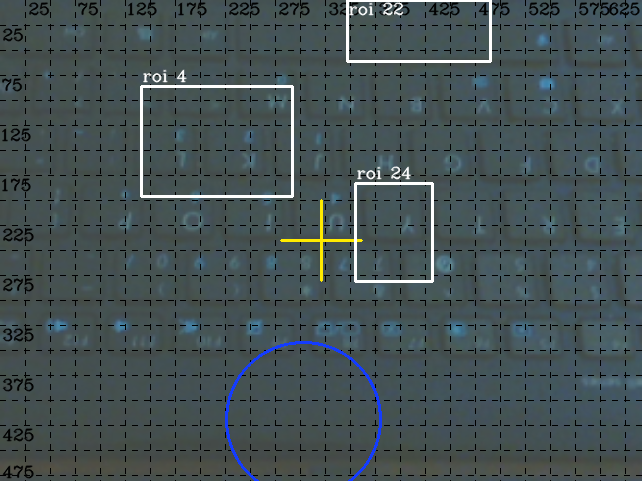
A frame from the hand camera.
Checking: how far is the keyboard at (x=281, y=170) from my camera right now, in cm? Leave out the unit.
30.2

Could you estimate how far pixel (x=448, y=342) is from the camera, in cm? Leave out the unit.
29.4

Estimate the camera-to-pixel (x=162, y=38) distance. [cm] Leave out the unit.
31.0

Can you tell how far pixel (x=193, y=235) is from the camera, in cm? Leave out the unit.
29.4

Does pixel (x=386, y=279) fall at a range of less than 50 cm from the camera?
Yes.

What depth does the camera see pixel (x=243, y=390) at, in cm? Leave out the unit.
28.3

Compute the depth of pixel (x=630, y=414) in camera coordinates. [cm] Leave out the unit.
29.5

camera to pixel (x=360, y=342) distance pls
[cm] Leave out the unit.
29.1

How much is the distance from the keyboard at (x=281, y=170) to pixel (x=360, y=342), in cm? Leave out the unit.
4.8

